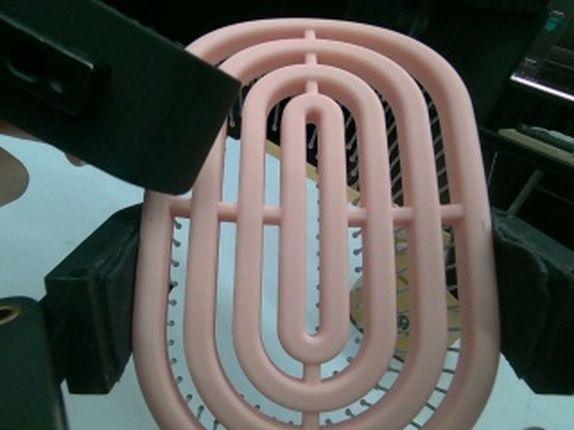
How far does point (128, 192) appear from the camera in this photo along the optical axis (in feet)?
1.187

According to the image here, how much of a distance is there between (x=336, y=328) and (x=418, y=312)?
1.5 cm

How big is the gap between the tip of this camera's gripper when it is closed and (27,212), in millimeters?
273

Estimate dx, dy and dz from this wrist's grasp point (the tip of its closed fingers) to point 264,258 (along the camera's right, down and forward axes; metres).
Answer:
(-0.025, 0.032, 0.227)

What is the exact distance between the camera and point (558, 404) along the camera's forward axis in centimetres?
29.2

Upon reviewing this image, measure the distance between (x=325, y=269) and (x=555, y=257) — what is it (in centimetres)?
3.9

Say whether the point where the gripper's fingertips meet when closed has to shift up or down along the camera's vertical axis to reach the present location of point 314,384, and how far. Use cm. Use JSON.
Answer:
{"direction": "down", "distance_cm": 2.5}

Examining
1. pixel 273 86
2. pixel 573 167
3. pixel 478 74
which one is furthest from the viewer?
pixel 478 74

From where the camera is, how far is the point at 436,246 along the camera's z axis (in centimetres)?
7.4

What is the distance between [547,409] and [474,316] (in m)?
0.288

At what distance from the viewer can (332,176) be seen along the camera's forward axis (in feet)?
0.262

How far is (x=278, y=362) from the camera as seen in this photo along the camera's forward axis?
24.6cm

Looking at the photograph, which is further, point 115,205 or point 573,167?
point 573,167

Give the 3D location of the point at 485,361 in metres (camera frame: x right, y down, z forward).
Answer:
(0.036, 0.026, 0.071)

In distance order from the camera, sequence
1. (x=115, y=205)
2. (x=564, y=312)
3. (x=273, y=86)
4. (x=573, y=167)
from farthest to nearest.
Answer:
(x=573, y=167)
(x=115, y=205)
(x=273, y=86)
(x=564, y=312)

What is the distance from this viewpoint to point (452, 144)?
81 mm

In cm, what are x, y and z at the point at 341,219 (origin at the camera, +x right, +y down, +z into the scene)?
(1.1, 0.1, 7.7)

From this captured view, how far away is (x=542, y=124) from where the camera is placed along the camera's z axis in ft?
4.724

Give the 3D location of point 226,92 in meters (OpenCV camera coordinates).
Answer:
(-0.009, -0.019, 0.061)

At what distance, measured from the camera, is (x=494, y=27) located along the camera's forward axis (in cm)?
135.5

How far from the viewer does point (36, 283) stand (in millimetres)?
237

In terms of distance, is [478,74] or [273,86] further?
[478,74]

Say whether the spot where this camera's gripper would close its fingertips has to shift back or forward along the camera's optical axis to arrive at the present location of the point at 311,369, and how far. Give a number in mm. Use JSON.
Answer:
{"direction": "back", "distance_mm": 38}

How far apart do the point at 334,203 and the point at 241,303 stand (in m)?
0.027

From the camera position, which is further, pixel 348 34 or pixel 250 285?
pixel 348 34

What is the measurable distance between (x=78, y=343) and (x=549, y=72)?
5.585 feet
